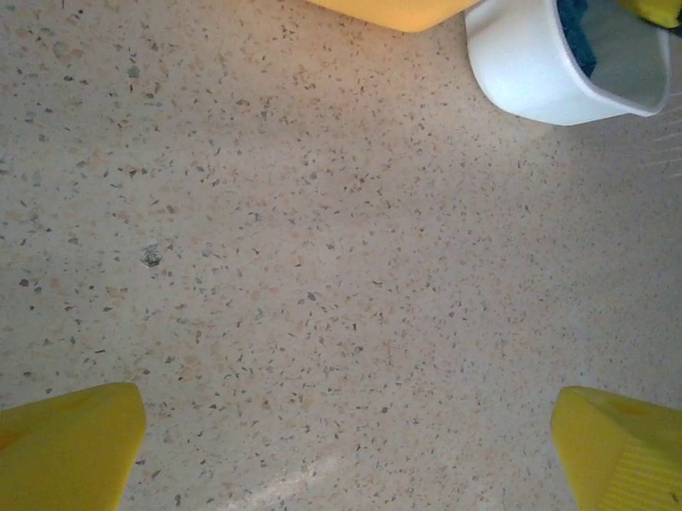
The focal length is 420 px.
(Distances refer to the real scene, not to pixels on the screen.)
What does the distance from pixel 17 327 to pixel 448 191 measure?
0.718 feet

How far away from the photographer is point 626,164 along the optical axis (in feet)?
1.317

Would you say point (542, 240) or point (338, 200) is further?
point (542, 240)

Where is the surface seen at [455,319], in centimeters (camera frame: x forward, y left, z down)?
(25.1, -6.9, 3.9)

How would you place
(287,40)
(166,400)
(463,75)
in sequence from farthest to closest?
(463,75)
(287,40)
(166,400)

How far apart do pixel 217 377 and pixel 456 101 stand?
0.708 ft

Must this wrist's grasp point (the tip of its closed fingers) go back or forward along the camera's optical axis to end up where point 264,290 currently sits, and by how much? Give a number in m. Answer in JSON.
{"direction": "forward", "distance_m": 0.091}

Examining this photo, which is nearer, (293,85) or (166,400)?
(166,400)

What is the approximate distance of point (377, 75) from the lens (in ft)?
0.751

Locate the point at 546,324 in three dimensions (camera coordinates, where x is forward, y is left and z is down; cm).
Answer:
(30.5, -15.2, 5.1)

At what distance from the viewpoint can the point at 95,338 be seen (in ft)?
0.480

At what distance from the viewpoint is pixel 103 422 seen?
0.080 metres

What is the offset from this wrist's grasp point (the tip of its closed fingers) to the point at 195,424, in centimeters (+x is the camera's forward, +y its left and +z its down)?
(7.1, 5.9, 3.3)

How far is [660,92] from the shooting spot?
289mm

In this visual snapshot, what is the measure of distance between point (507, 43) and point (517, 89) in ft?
0.092

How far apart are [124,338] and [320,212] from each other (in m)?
0.100

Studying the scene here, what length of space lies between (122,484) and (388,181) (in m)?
0.182

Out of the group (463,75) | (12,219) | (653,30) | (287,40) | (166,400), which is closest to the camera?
(12,219)

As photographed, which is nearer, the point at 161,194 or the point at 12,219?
the point at 12,219

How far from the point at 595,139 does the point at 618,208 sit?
0.229ft

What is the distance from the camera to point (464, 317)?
255 millimetres

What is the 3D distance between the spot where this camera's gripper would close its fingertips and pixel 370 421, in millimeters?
129

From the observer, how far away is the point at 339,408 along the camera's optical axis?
7.92 inches

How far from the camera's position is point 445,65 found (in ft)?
0.855

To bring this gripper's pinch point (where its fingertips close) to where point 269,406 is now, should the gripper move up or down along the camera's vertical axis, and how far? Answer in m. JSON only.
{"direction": "down", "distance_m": 0.032}

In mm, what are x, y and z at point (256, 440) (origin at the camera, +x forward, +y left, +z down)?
(177, 36, 79)

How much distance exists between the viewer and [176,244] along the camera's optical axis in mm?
164
